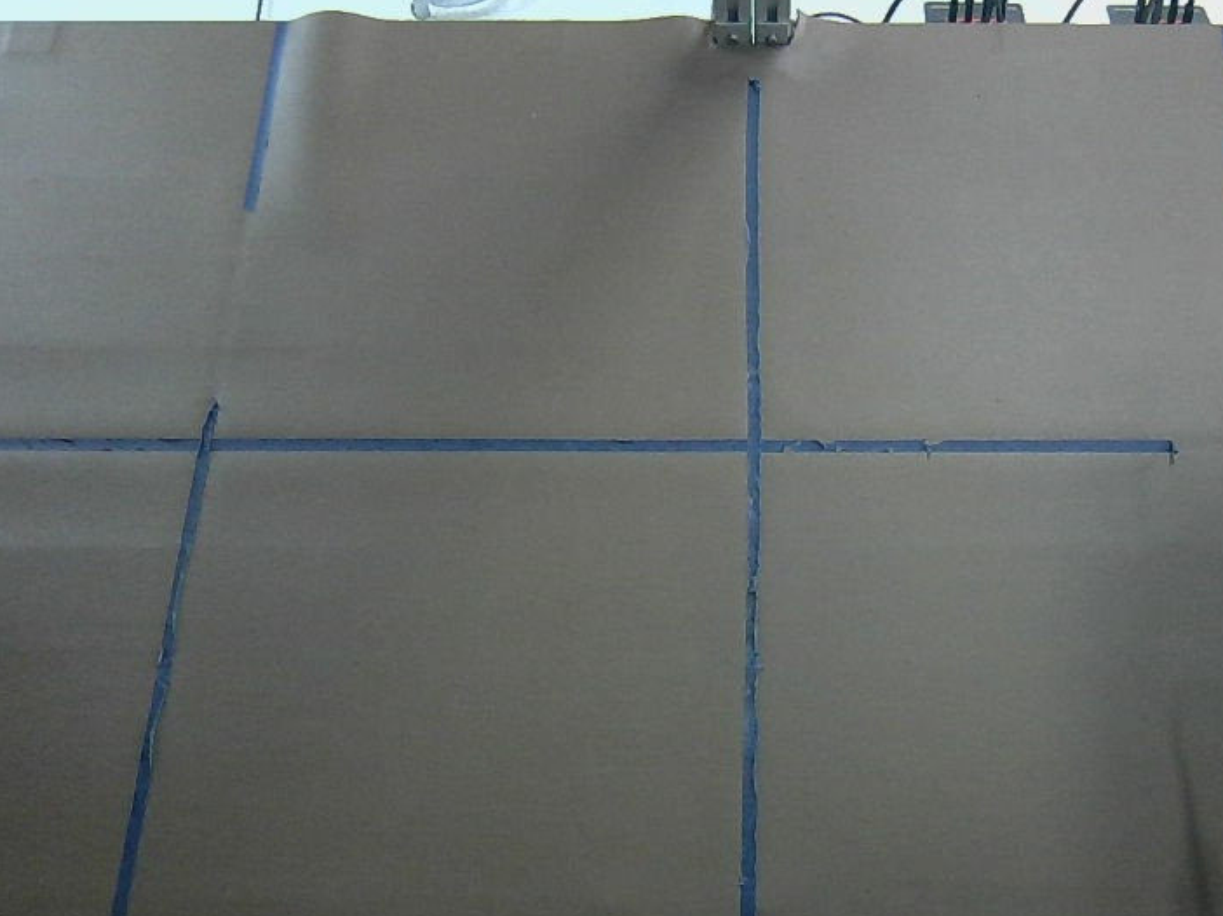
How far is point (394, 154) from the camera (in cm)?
98.6
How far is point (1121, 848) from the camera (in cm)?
79.7
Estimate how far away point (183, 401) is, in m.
0.903
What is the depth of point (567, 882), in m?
0.789
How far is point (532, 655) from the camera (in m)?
0.841
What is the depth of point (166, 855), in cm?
79.0
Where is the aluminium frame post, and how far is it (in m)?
(751, 6), 0.993 m
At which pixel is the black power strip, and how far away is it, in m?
(1169, 6), 1.131 m
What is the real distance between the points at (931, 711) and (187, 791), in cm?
49.5
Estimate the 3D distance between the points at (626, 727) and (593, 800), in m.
0.053
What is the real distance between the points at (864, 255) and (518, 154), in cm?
29.3
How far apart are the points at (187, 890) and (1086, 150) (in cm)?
86.2
